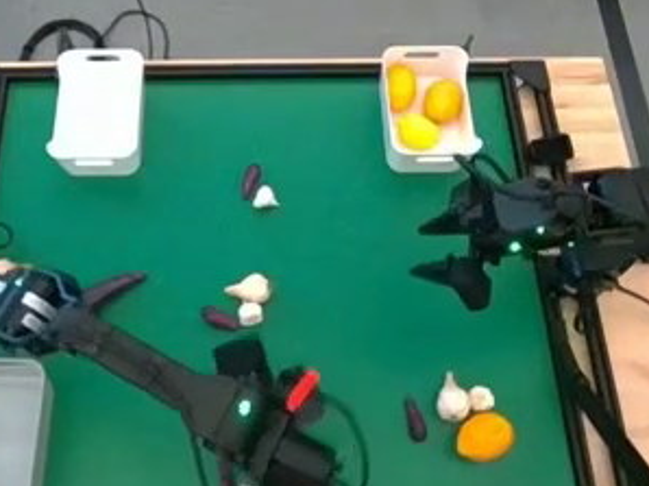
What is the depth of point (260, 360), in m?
0.839
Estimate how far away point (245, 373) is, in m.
0.844
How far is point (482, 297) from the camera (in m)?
0.800
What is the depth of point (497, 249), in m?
0.827
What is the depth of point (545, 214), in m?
0.720
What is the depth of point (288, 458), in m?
0.697
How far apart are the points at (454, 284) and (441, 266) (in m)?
0.051
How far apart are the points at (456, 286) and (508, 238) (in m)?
0.087
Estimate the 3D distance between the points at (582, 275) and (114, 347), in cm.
61.5
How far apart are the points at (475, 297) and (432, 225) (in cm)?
14.9
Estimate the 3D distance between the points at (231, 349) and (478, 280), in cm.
30.2
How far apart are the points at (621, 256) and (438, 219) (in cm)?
23.5
